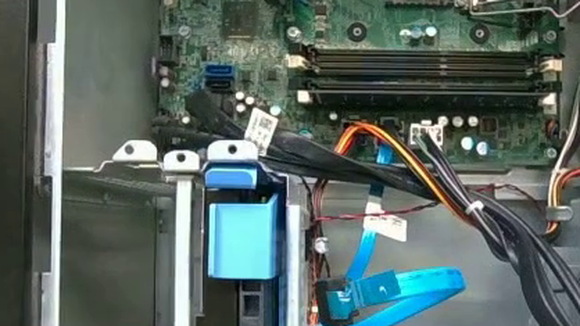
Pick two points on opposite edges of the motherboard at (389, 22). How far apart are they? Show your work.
True span: about 24.3 cm
Opposite edges: (162, 21), (560, 24)
Span in pixels = sqrt((560 - 162)^2 + (24 - 21)^2) = 398 px
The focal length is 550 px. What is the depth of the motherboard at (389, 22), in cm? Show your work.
Distance from the camera = focal length * true span / span in pixels = 550 * 24.3 / 398 = 33.6 cm
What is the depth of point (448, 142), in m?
0.33
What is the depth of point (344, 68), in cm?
32.5
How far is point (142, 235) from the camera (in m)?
0.32
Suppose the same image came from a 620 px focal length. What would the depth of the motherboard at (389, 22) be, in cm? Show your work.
Distance from the camera = focal length * true span / span in pixels = 620 * 24.3 / 398 = 37.9 cm
